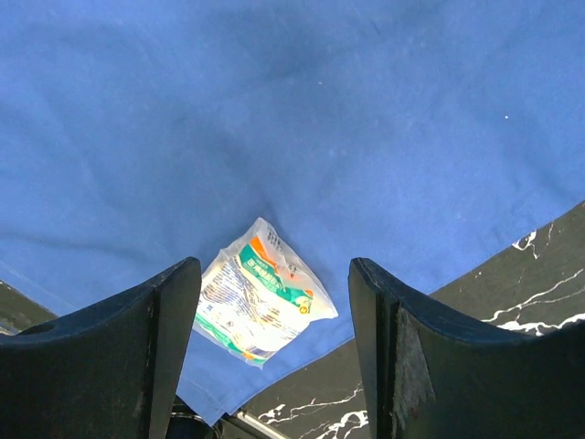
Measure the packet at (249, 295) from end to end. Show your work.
Real span ≈ 7.8 cm
Endpoints: (216, 257), (289, 342)
Apparent span = √((289 - 216)² + (342 - 257)²) = 112 px
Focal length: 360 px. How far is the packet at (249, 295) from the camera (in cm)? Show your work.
Depth = focal length × real span / apparent span = 360 × 7.8 / 112 = 25.1 cm
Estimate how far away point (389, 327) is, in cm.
9.3
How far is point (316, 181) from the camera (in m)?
0.216
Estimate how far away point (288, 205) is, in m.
0.225
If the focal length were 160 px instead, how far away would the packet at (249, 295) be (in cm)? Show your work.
Depth = focal length × real span / apparent span = 160 × 7.8 / 112 = 11.1 cm
